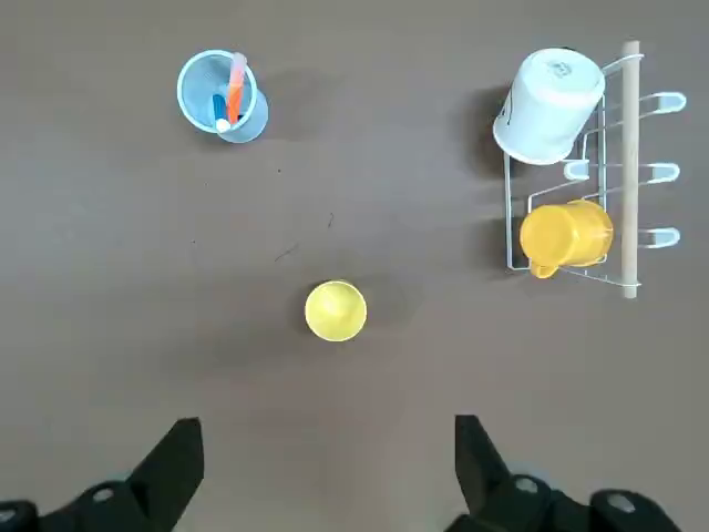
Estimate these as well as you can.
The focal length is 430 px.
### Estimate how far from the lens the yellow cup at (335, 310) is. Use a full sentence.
The yellow cup at (335, 310) sits 59.5 centimetres from the camera.

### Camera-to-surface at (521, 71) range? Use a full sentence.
The camera is separated from the surface at (521, 71) by 43.6 centimetres.

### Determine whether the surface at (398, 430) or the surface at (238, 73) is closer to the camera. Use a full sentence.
Of the surface at (398, 430) and the surface at (238, 73), the lower depth value goes to the surface at (238, 73).

